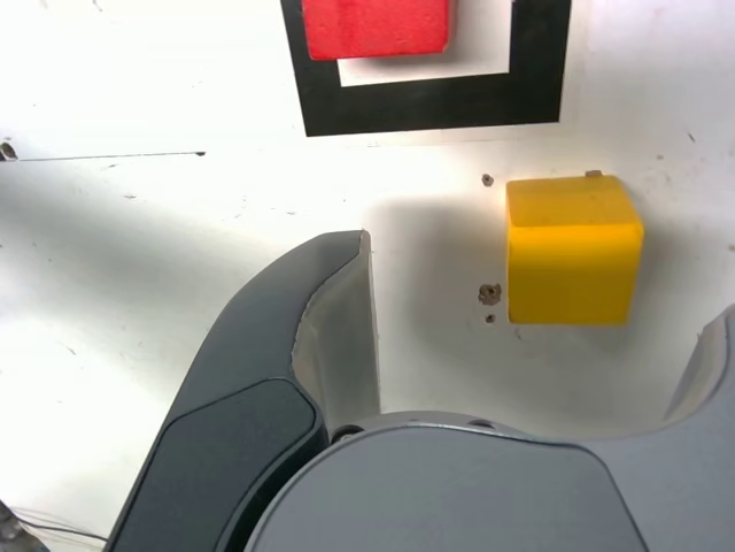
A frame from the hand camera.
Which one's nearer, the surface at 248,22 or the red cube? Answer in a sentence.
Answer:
Comparing the surface at 248,22 and the red cube, the smaller distance from the camera belongs to the red cube.
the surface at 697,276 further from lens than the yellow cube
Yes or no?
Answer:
Yes.
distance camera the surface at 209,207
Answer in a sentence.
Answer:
The camera is separated from the surface at 209,207 by 21.8 centimetres.
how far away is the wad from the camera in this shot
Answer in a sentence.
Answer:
I can't tell, because I don't see any wad.
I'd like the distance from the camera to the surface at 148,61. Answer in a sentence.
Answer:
The camera sees the surface at 148,61 at a depth of 18.4 centimetres.
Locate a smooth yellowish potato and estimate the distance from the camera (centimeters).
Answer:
No smooth yellowish potato in view, so I can't say.
